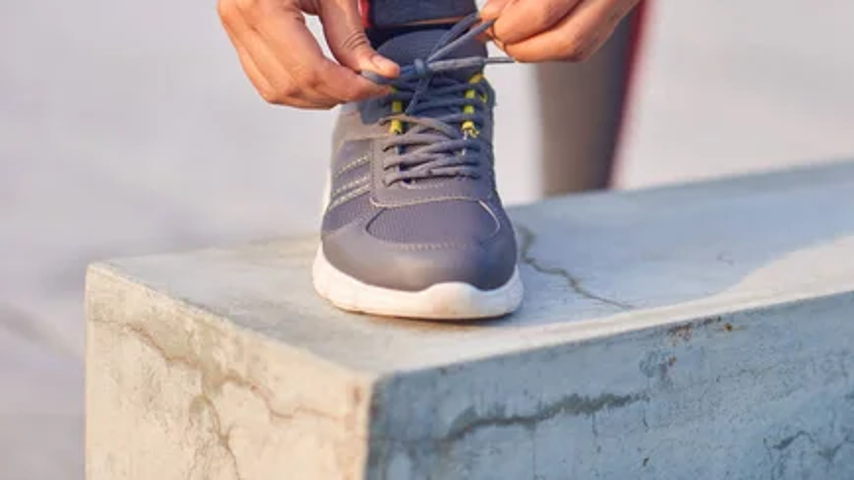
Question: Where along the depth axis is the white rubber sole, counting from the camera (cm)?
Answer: approx. 118.7 cm

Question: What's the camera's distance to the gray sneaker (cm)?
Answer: approx. 124.1 cm

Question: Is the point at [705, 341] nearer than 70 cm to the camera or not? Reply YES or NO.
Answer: NO

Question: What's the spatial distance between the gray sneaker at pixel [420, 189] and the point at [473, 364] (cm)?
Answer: approx. 13.4 cm

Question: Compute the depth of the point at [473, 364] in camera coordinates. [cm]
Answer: approx. 113.8 cm

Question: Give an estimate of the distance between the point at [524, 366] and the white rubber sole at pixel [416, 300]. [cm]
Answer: approx. 6.9 cm

